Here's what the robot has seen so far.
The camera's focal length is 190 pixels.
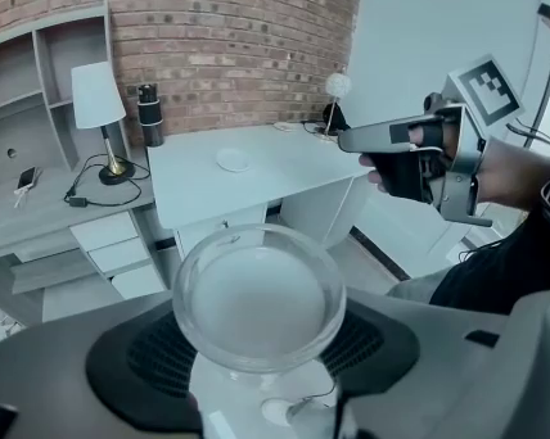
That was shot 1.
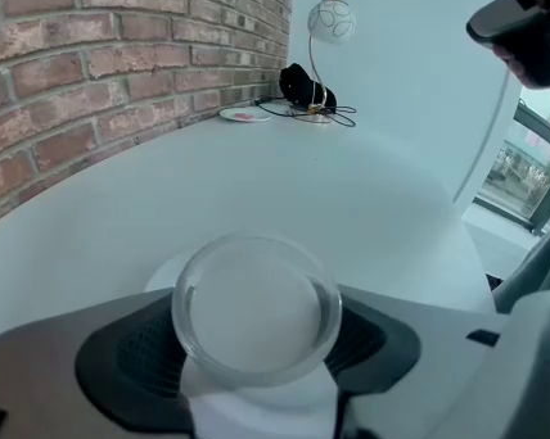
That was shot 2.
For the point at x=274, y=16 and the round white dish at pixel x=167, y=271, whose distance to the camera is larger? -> The point at x=274, y=16.
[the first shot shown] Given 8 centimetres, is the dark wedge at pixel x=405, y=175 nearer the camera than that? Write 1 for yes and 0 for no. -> 0
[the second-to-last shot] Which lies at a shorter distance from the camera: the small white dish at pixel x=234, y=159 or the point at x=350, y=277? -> The small white dish at pixel x=234, y=159.
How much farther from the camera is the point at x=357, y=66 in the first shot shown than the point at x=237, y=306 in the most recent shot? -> 94.9 centimetres.
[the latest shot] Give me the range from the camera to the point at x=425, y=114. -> Roughly 69.9 centimetres.
